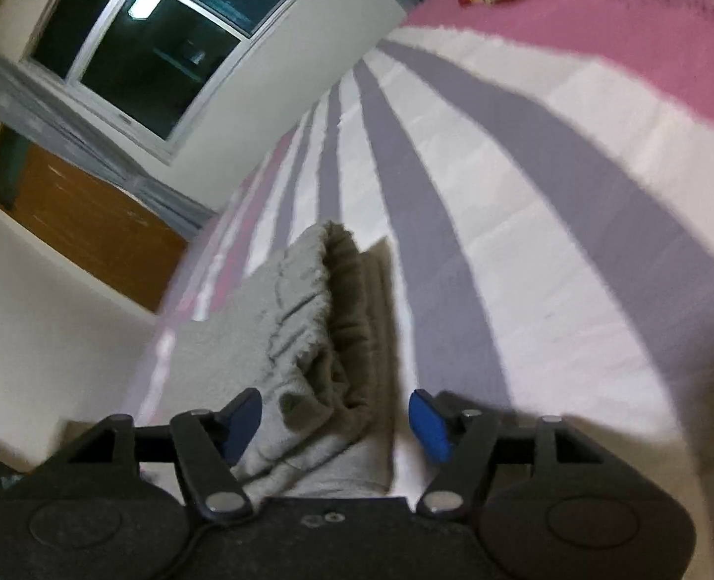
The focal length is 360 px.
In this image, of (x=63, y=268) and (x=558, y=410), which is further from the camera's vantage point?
(x=63, y=268)

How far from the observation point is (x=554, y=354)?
13.2cm

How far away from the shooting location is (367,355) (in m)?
0.205

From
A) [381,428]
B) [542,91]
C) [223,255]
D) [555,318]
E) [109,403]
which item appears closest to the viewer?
[555,318]

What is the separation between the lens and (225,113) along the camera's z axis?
176.6 centimetres

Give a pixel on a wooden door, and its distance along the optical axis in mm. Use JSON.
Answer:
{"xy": [82, 226], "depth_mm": 1967}

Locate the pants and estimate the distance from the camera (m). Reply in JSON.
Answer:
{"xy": [295, 320], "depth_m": 0.197}

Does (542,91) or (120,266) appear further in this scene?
(120,266)

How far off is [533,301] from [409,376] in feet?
0.243

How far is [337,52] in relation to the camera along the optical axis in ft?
5.292

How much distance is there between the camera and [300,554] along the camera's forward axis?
0.043 m

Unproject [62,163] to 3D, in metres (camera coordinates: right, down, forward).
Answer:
(-1.859, -0.858, 1.687)

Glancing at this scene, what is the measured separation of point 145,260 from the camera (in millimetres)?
2195

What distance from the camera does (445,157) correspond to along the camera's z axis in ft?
0.937

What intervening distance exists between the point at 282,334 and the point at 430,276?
0.094m

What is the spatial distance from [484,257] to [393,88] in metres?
0.439

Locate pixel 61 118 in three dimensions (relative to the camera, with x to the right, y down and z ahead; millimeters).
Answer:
(-1684, -1045, 1442)

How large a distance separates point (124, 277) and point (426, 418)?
271.4 cm

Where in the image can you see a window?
(146,57)

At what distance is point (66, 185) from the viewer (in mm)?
1781
